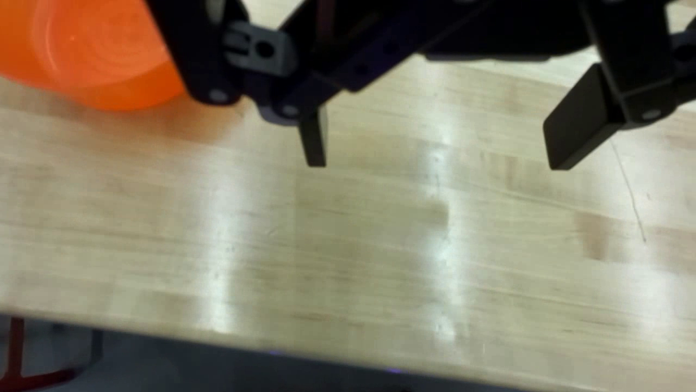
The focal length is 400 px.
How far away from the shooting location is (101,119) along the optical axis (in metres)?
0.184

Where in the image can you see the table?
(354, 262)

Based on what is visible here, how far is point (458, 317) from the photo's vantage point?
18.3 cm

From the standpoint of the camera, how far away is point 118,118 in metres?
0.185

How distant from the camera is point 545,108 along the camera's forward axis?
0.219 metres

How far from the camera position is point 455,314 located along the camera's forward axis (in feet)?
0.602

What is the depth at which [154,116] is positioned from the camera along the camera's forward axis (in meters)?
0.188
